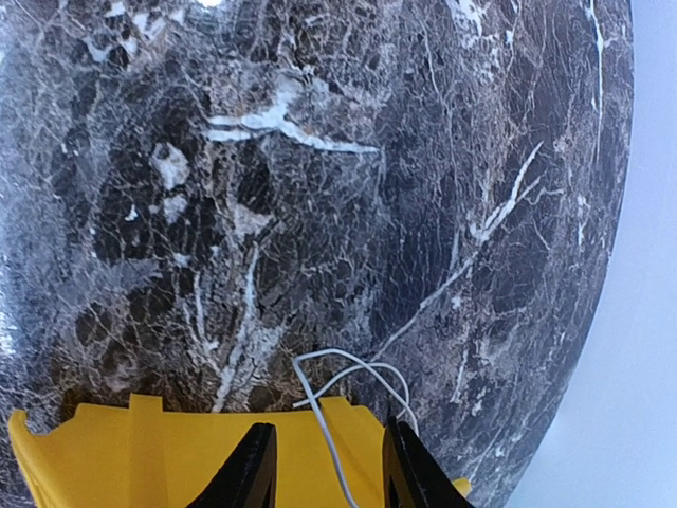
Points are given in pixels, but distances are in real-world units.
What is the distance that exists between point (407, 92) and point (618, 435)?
42.1 cm

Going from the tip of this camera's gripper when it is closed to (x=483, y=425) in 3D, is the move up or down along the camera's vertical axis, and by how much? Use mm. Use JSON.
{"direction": "down", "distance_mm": 89}

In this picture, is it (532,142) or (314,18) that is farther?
(532,142)

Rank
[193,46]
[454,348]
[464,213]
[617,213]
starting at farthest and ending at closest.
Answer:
1. [617,213]
2. [454,348]
3. [464,213]
4. [193,46]

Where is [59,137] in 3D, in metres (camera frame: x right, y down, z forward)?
(-0.094, -0.041, 0.098)

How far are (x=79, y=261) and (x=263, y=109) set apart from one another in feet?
0.294

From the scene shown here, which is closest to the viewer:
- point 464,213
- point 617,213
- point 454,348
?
point 464,213

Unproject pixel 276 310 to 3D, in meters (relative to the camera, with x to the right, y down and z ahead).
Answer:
(-0.022, 0.024, 0.151)

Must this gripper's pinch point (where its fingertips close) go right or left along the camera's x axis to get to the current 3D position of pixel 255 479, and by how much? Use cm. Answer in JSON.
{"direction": "left", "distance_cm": 1.7}

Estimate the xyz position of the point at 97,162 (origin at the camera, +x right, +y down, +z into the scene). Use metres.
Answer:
(-0.081, -0.032, 0.107)

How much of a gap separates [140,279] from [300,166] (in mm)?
76

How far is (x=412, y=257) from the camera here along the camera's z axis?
6.80 inches

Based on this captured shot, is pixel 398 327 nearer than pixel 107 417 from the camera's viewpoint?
No

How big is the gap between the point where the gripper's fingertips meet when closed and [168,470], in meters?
0.061

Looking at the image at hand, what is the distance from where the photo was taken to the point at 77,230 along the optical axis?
0.360 ft

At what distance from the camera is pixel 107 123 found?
104mm

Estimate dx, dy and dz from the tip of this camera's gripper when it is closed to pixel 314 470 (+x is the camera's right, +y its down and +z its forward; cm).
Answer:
(-0.6, 3.3, 3.3)

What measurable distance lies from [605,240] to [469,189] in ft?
0.670

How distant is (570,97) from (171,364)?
0.286 m

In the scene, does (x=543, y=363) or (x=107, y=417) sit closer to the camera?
(x=107, y=417)

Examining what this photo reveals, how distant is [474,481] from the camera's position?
29.3 centimetres

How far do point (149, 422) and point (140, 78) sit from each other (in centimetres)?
12.8

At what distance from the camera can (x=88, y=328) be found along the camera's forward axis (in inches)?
4.72

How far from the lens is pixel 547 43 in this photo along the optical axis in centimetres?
17.5

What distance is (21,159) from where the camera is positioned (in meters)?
0.093

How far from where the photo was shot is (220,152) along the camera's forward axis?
12.4cm

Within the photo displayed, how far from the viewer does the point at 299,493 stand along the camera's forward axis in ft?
0.363
